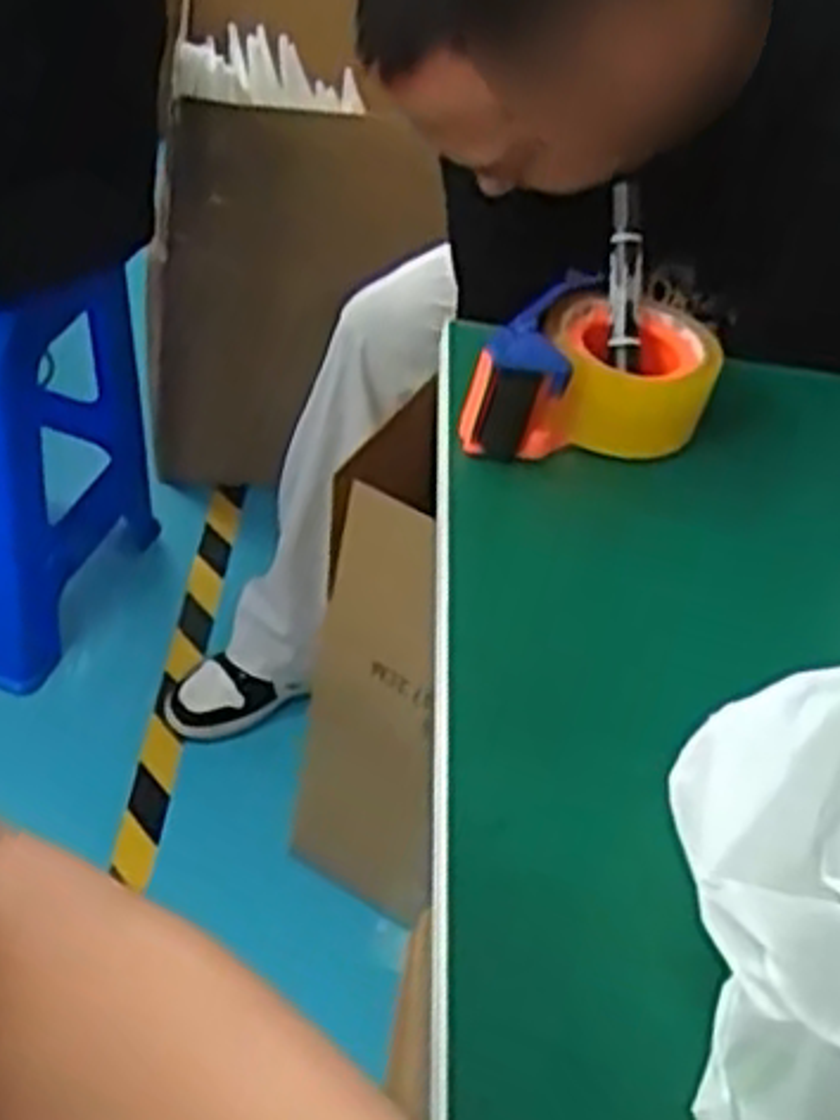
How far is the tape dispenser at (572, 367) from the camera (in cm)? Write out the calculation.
Endpoints: (474, 368), (722, 368)
True size ≈ 13.5 cm
Size in pixels = 722 − 474 = 248 px
Focal length ≈ 1330 px
Distance = focal length × true size / size in pixels = 1330 × 13.5 / 248 = 72.4 cm
